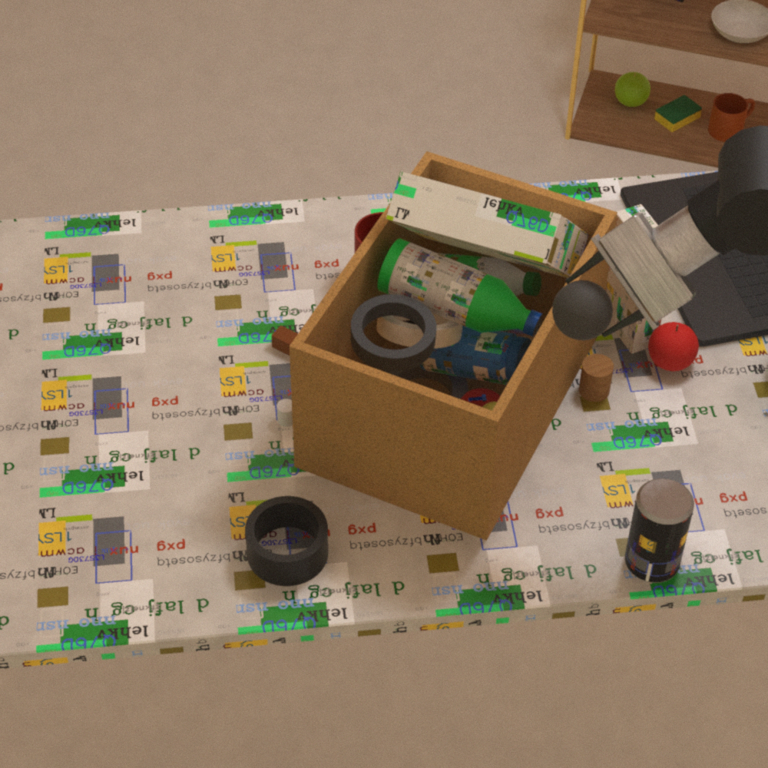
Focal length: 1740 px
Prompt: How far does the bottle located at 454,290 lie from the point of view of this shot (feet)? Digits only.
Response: 6.9

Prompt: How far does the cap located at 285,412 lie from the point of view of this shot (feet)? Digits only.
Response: 7.1

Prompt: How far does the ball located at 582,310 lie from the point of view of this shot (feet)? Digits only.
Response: 6.2

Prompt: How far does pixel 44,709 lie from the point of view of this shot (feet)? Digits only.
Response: 9.5

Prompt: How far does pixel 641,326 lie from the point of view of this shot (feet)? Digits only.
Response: 7.4

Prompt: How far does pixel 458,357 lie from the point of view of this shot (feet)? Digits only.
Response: 7.1

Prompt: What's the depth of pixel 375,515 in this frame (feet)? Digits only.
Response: 6.9

